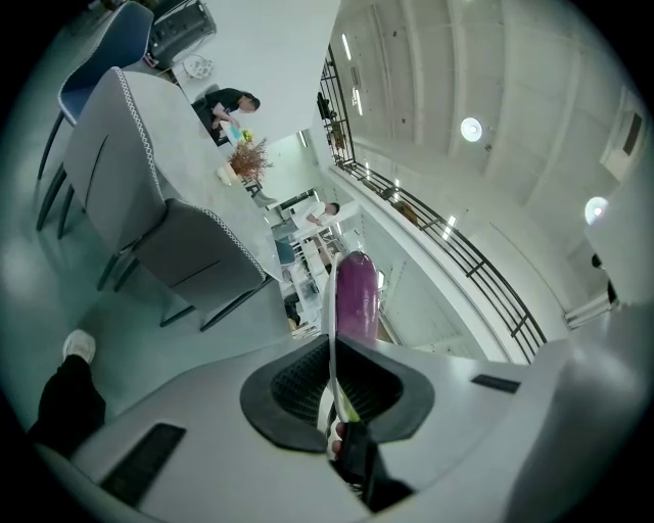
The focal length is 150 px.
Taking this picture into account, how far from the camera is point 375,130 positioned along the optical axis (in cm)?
562.3

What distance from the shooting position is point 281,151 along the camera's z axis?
4.962 metres

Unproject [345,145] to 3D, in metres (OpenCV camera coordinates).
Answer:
(0.624, -4.282, 4.930)

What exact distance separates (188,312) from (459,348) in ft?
14.011

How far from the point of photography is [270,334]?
1.936 m

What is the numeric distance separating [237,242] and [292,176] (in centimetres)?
659.6

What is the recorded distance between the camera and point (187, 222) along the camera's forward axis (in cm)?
30.9

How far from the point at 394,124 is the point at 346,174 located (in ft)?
11.420

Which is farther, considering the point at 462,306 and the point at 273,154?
the point at 273,154

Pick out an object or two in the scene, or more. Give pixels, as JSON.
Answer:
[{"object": "plate", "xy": [330, 314]}, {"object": "eggplant", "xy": [357, 297]}]

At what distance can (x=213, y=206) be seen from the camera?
1.612 ft

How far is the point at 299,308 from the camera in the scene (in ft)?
9.728

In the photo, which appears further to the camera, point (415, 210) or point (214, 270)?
point (415, 210)

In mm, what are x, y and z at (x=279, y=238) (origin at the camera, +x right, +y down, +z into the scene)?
(-923, -421, 2791)

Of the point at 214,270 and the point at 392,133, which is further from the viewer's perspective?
the point at 392,133

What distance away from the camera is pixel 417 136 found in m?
4.387

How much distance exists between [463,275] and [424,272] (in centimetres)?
66.7

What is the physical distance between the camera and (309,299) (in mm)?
2842
